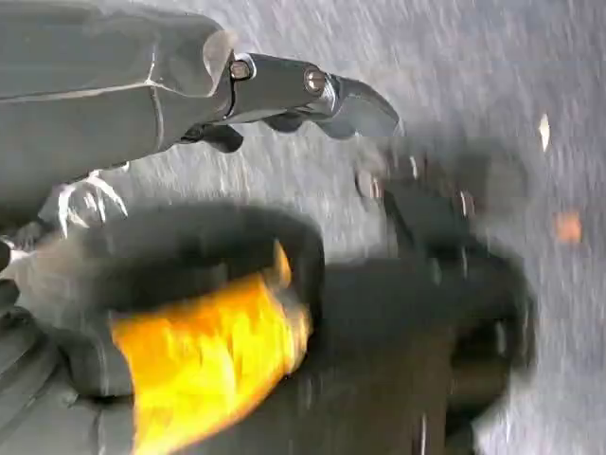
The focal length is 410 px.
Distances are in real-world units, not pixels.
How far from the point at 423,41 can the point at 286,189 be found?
310 mm

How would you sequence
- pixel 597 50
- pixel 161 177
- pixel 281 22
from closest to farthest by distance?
pixel 597 50 < pixel 281 22 < pixel 161 177

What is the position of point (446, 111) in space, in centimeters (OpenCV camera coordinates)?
(19.1, -15.5, 54.4)

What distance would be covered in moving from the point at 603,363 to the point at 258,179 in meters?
0.580

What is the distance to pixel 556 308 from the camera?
0.552 meters

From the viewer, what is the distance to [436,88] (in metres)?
0.542

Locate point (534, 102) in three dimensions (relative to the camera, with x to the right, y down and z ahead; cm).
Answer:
(27.9, -15.0, 49.3)

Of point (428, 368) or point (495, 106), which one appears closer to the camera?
point (428, 368)

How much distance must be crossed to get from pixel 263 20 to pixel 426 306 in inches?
23.11

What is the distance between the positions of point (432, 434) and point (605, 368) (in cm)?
51.2

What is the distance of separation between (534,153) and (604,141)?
7.1cm

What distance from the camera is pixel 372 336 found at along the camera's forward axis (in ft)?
0.528

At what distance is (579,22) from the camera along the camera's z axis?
44.9cm

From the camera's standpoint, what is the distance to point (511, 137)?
51.6 cm

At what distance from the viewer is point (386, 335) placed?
0.162m

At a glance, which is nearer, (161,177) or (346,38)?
(346,38)

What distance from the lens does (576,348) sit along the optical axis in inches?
21.82

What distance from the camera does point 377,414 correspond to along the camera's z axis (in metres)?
0.153

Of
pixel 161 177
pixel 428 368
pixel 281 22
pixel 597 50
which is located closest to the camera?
pixel 428 368

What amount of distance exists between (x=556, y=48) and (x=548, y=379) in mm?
445

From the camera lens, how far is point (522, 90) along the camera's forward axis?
495 millimetres

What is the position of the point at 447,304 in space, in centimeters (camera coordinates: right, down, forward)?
(6.6, 3.6, 18.8)
